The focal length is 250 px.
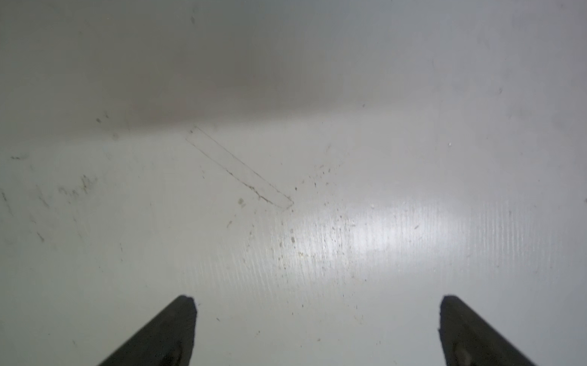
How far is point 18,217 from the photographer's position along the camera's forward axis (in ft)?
0.668

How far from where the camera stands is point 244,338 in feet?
0.761

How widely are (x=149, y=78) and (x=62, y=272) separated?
0.507ft

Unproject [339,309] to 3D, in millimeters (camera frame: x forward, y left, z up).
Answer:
(225, -41, -103)

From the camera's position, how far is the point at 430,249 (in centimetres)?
21.1

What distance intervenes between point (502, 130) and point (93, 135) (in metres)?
0.305

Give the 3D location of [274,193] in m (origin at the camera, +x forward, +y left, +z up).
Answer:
(0.199, 0.014, -0.007)

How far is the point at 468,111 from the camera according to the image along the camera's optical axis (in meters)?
0.181

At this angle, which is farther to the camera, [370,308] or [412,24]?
[370,308]

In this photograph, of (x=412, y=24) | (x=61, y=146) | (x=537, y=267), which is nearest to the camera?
(x=412, y=24)

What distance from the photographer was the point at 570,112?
180mm

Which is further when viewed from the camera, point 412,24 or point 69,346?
point 69,346

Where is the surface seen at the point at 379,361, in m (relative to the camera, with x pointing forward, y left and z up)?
(0.240, -0.082, -0.156)

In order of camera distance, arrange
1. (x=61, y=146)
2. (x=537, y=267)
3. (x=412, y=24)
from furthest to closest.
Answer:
1. (x=537, y=267)
2. (x=61, y=146)
3. (x=412, y=24)

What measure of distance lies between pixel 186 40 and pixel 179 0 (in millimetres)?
23

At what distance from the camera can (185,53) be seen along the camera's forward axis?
173mm

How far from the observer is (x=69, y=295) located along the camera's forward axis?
8.67 inches

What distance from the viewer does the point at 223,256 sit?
0.695ft

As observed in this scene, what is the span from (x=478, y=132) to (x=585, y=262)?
0.550 feet

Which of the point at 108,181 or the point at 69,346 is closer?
the point at 108,181

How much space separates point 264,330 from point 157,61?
214 millimetres

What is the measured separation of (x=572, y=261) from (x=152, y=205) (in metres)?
0.367

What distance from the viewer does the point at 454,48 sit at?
0.556 feet
